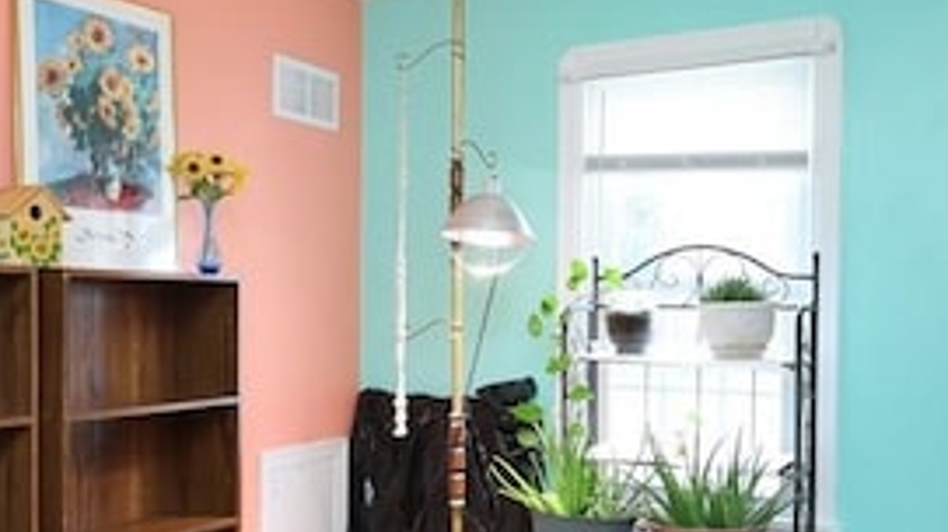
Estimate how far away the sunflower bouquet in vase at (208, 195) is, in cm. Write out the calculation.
Edges: (228, 155), (199, 274)
True span ≈ 32.5 cm
Span in the image = √((228 - 199)² + (274 - 155)²) = 122 px
Focal length ≈ 1050 px
Depth = focal length · true span / span in the image = 1050 · 32.5 / 122 = 279.7 cm
